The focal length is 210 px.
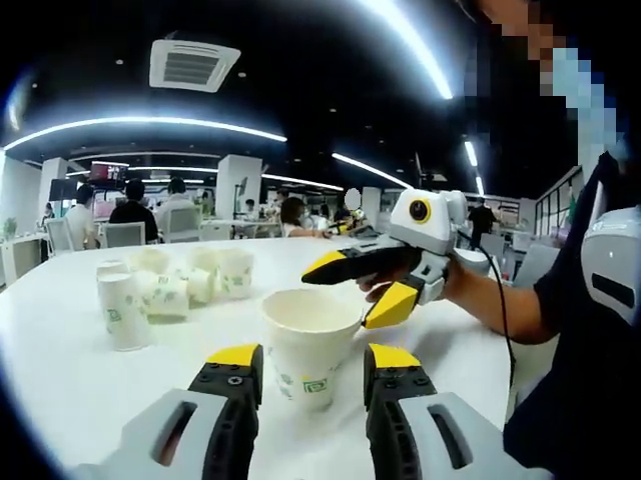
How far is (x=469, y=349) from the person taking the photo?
0.672 feet

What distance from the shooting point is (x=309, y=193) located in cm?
497.6

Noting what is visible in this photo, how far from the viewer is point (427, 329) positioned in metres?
0.271

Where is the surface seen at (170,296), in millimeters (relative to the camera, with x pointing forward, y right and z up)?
(233, -199, -62)

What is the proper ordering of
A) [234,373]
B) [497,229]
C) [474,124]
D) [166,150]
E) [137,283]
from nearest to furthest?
1. [234,373]
2. [137,283]
3. [474,124]
4. [497,229]
5. [166,150]

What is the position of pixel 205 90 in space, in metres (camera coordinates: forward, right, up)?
(1.812, -1.406, 2.010)

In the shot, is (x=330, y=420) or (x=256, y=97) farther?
(x=256, y=97)

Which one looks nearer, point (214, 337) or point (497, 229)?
point (214, 337)

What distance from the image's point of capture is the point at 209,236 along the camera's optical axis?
246.6 cm

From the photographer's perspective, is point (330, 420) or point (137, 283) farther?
point (137, 283)

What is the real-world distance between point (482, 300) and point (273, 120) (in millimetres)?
3788

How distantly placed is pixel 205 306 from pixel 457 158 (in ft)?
16.787

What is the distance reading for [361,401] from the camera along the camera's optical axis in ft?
0.485

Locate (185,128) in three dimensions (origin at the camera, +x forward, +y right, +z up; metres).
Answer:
(2.982, -2.528, 2.339)

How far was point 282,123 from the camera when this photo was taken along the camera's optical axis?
10.492 feet

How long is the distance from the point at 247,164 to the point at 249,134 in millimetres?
843

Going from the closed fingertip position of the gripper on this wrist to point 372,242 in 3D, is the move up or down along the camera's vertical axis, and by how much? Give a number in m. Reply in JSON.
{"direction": "up", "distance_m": 0.060}

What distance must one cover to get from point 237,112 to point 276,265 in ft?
10.780

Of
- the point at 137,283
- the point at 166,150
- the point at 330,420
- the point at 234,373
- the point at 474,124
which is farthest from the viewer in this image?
the point at 166,150

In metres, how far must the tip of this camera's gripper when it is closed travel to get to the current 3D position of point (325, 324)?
0.020

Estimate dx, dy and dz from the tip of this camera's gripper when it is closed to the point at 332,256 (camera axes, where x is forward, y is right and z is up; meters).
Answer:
(0.077, 0.016, 0.045)

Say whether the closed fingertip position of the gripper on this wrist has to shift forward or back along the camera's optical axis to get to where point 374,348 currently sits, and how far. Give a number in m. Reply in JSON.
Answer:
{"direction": "back", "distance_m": 0.026}

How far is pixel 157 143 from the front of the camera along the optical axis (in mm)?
3334

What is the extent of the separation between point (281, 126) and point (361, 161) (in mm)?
2240

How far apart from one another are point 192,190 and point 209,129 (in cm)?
176.1

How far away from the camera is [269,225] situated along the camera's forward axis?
3.266 metres

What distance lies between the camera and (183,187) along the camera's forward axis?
1.933 metres
